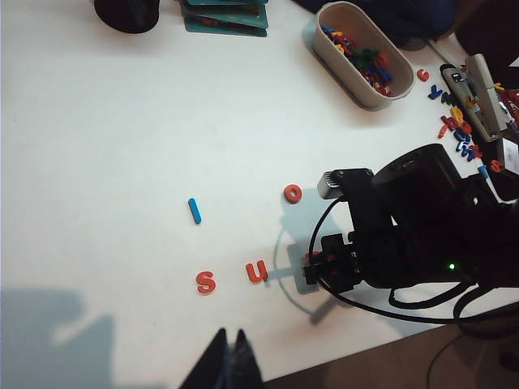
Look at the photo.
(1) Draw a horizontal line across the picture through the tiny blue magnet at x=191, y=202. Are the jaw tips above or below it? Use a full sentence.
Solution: In the picture, the jaw tips are below the tiny blue magnet at x=191, y=202.
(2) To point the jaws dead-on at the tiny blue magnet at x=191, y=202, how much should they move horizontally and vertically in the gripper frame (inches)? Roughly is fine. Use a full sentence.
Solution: To line the gripper up with the tiny blue magnet at x=191, y=202 in its own frame, it should move 3 in to the left and 6 in down.
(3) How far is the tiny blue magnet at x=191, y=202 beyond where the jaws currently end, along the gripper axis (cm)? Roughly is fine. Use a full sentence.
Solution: The forward distance from the fingertips along the gripper's axis to the tiny blue magnet at x=191, y=202 is 31 cm.
